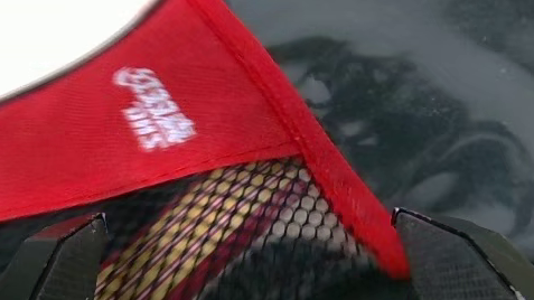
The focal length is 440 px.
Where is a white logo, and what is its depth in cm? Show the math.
Position in the image: (159, 125)
Edges: (126, 119), (169, 95)
Size in pixels = √((169 − 126)² + (119 − 95)²) = 49 px
Actual size ≈ 1.5 cm
Depth = focal length × actual size ÷ size in pixels = 440 × 1.5 ÷ 49 = 13.5 cm
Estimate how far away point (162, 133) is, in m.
0.133
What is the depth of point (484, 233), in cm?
7.8
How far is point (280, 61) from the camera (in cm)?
15.2
